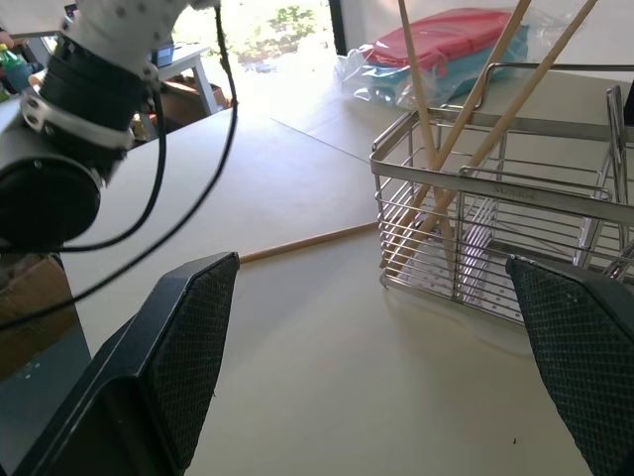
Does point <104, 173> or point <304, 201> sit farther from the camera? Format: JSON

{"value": "point <304, 201>"}

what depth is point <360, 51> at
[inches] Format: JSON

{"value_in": 26.0}

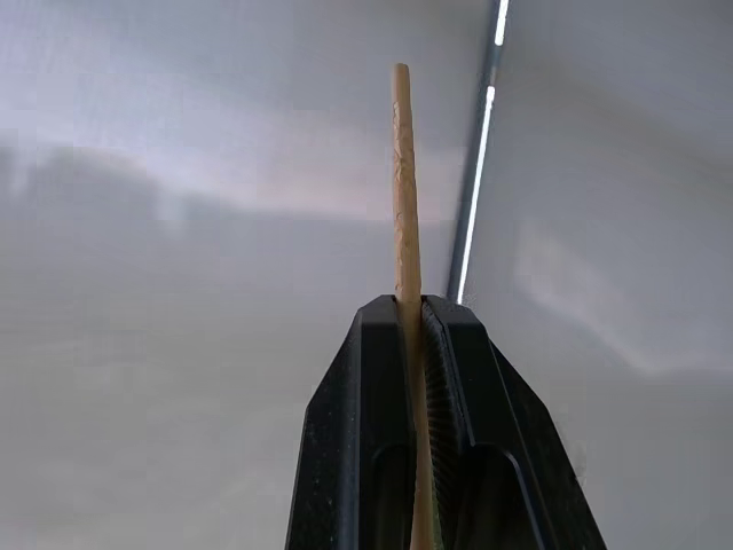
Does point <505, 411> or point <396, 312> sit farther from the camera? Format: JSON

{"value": "point <396, 312>"}

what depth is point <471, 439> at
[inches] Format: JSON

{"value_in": 2.4}

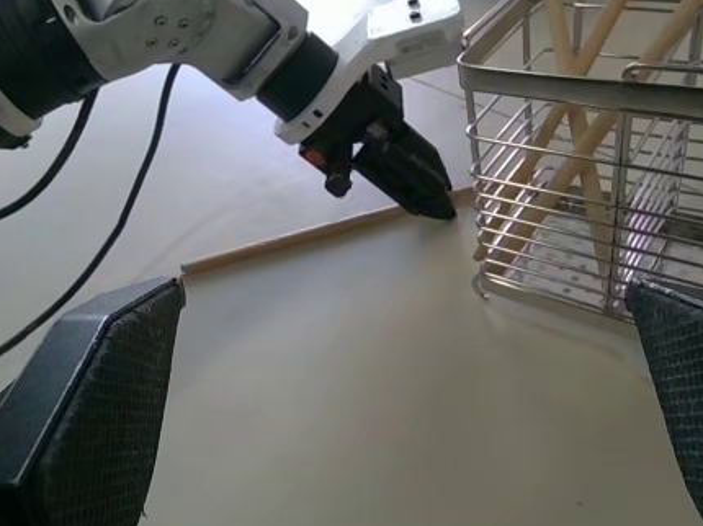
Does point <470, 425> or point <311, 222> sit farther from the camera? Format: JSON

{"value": "point <311, 222>"}

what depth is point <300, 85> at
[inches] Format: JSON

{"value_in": 13.1}

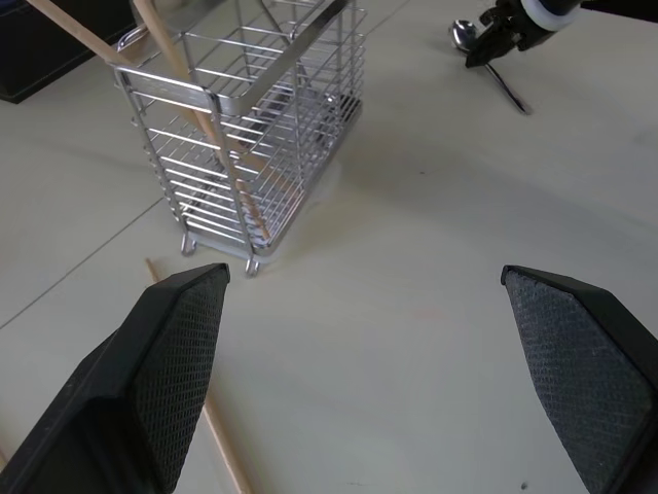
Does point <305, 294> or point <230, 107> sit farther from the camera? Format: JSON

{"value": "point <305, 294>"}

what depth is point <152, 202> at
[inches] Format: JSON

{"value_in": 13.1}

